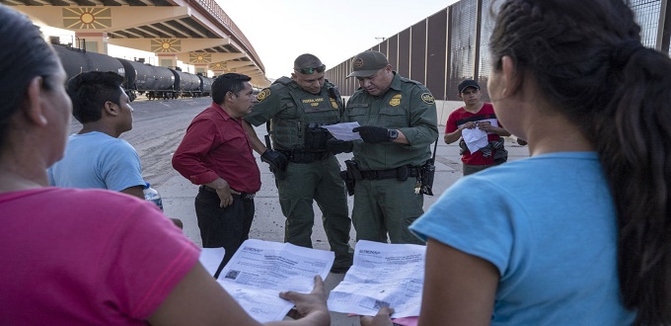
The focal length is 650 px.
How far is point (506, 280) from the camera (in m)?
2.12
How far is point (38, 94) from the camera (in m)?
2.05
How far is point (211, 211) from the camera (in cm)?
461.0
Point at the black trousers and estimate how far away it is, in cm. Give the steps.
Location: (223, 222)
Edge pixels: (215, 193), (232, 256)
Apparent span = sqrt((232 - 215)^2 + (256 - 193)^2) = 65 px
Real span: about 46.1 cm
Distance from the camera = focal length * real span / apparent span = 650 * 46.1 / 65 = 461.0 cm
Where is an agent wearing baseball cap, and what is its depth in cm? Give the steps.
Location: (388, 148)
Edge pixels: (382, 53), (386, 241)
Apparent span = sqrt((386 - 382)^2 + (241 - 53)^2) = 188 px
Real span: about 140.3 cm
Distance from the camera = focal length * real span / apparent span = 650 * 140.3 / 188 = 485.1 cm
